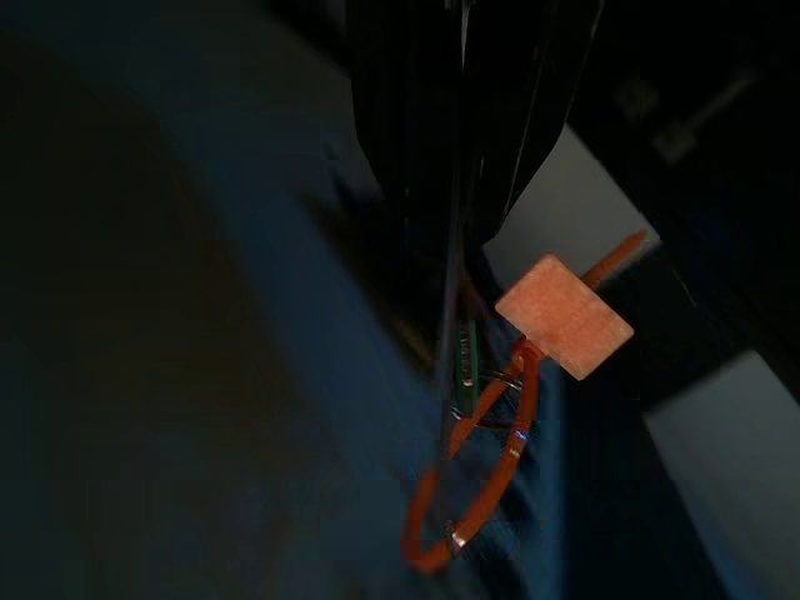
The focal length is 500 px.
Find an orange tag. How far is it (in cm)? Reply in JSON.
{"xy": [561, 314], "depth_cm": 19.2}
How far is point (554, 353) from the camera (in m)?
0.193
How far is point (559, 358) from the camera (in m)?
0.193
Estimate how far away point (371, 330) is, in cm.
19.3
